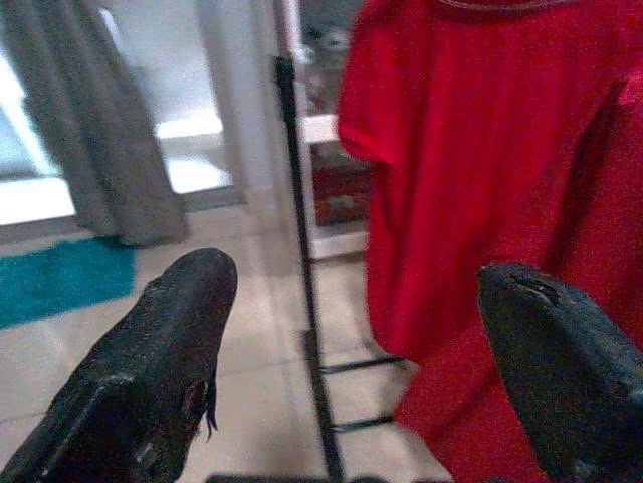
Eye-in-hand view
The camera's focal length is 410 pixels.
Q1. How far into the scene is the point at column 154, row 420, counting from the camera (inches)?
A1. about 2.5 in

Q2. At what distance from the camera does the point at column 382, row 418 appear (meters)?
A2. about 0.858 m

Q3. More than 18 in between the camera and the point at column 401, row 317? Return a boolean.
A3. true

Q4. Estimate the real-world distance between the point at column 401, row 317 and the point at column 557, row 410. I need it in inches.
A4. about 27.0 in

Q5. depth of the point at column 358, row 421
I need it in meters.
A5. about 0.854 m

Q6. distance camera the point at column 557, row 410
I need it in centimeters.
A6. about 7.1 cm

